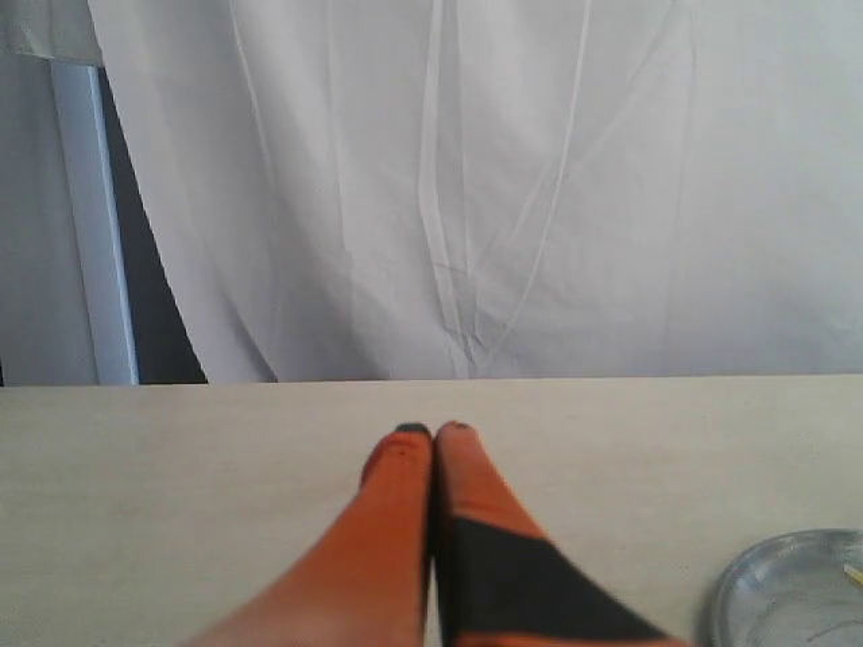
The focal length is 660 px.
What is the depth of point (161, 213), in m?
0.727
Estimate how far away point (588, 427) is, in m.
0.604
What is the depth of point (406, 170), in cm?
74.7
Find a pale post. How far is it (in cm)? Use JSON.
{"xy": [101, 217], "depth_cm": 88.6}
